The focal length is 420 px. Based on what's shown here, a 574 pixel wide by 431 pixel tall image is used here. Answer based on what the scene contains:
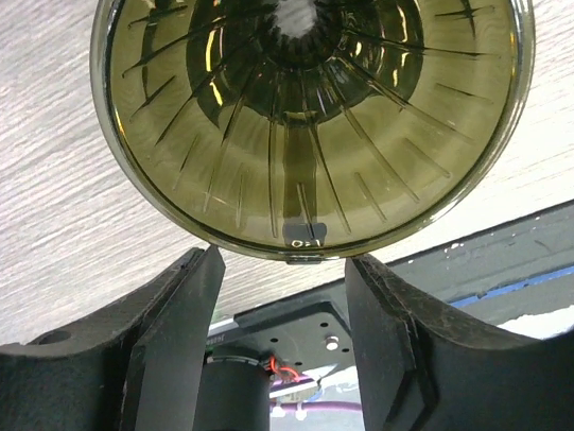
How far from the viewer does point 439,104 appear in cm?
12.8

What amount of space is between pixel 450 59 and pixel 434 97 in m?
0.012

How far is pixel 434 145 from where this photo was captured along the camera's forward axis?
0.418ft

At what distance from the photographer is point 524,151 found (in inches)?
8.24

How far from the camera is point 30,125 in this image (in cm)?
19.3

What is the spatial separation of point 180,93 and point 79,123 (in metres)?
0.083

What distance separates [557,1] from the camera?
0.527ft

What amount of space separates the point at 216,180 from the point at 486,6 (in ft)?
0.300

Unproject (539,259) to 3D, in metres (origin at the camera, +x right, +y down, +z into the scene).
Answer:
(0.163, 0.028, 0.266)

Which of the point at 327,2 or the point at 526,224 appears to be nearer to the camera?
the point at 327,2

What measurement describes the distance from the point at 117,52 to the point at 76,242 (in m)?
0.171

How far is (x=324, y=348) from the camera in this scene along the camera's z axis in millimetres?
326

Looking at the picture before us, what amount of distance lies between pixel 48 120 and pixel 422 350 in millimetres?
192

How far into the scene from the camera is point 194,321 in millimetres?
119

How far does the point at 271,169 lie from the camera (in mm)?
151

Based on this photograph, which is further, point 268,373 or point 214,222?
point 268,373

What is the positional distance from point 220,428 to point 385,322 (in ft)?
0.744

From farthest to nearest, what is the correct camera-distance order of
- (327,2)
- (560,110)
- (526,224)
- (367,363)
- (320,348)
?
1. (320,348)
2. (526,224)
3. (560,110)
4. (327,2)
5. (367,363)

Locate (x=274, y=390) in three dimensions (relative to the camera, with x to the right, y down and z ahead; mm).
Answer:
(-11, 157, 377)

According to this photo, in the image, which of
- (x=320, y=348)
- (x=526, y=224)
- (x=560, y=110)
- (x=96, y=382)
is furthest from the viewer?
(x=320, y=348)

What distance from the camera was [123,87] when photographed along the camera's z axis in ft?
0.370

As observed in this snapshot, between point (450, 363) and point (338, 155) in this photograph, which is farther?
point (338, 155)

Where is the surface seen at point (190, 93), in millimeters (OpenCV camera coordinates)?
(-33, -41, 141)
